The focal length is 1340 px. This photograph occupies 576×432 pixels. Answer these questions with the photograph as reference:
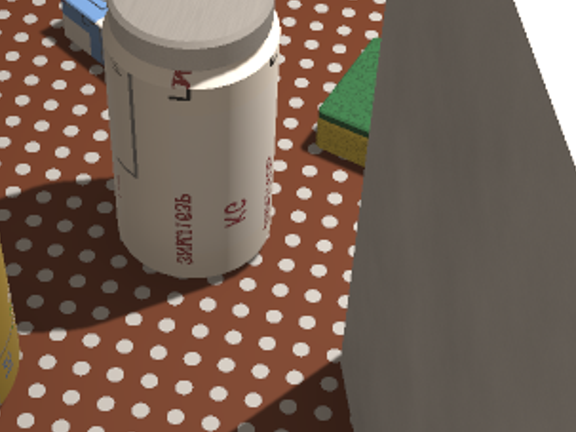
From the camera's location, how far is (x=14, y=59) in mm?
690

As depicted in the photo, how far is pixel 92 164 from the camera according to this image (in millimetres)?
644

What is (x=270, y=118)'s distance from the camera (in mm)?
550

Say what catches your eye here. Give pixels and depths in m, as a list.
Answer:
- jar (192, 105): 0.513 m

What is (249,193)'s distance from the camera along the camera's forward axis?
567 millimetres

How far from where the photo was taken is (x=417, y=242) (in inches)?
15.93

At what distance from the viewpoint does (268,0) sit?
51.2 cm

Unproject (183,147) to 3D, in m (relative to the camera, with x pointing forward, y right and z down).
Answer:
(0.531, -0.041, -0.027)

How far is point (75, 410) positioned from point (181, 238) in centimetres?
8.5

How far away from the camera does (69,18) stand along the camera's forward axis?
688mm

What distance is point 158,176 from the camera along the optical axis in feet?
1.793

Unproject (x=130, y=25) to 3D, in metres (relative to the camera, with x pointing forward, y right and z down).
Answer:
(0.500, -0.059, -0.071)
